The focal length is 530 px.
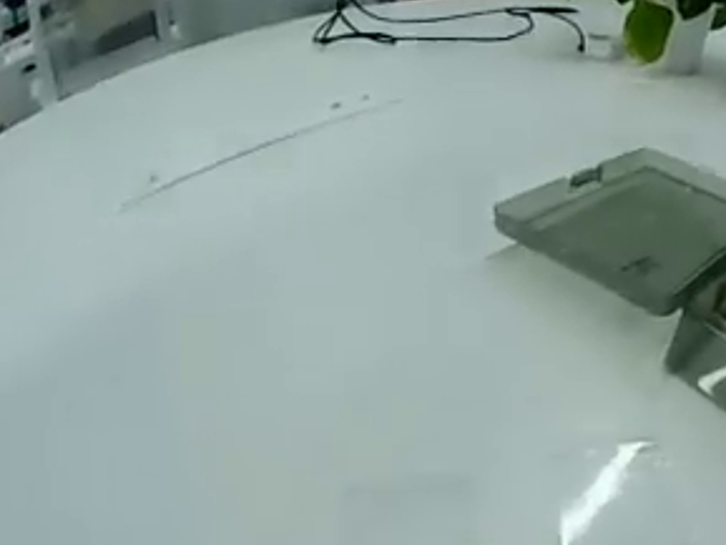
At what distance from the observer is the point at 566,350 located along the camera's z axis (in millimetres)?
236

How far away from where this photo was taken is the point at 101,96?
0.77 m

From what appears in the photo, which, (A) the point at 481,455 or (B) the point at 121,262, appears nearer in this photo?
(A) the point at 481,455

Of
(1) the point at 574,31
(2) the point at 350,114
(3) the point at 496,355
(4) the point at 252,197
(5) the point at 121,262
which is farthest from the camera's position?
(1) the point at 574,31

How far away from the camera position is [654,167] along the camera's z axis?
1.092ft

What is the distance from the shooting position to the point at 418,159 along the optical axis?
409mm

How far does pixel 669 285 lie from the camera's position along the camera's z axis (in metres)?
0.22

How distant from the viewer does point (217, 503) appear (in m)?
0.20

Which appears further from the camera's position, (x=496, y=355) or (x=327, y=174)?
(x=327, y=174)

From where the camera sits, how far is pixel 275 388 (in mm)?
241

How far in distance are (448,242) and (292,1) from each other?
3.158ft

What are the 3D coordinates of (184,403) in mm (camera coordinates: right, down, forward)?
(-88, 58, 240)

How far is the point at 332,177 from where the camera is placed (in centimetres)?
40.0

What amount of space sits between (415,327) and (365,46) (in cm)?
60.0

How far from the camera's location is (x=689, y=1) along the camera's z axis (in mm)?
538

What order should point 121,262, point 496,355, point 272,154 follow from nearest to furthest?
point 496,355 → point 121,262 → point 272,154

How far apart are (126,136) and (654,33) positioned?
0.65 metres

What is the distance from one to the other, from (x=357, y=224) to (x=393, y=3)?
92.7 cm

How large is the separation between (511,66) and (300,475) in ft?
1.90

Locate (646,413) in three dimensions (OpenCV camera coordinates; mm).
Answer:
(123, 60, 201)

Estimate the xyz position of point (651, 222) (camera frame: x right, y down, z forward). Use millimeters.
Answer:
(165, -35, 276)

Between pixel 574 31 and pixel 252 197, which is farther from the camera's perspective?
pixel 574 31

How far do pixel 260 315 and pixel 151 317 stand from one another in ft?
0.23
